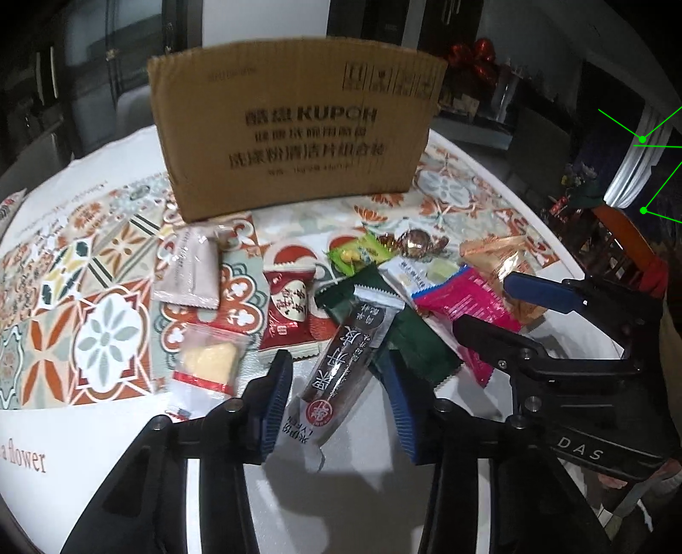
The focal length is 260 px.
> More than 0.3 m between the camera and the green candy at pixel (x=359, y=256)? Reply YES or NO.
NO.
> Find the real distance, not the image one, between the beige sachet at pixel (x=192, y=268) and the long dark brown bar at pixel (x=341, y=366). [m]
0.116 m.
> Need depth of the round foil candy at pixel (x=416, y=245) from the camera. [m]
0.193 m.
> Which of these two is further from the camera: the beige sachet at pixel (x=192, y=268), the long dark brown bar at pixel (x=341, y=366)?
The beige sachet.
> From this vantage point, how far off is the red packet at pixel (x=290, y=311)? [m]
0.144 m.
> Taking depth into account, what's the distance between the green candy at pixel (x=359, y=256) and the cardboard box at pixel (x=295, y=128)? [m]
0.108 m.
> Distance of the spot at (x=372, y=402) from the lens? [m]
0.136 m.
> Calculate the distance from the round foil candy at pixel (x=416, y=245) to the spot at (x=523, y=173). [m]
1.453 m.
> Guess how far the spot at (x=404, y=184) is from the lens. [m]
0.250 m.
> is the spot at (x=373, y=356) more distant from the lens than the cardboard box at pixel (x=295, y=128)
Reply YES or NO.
NO.
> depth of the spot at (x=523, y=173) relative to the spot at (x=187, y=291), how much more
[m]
0.929 m.
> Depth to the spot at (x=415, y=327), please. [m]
0.155 m.
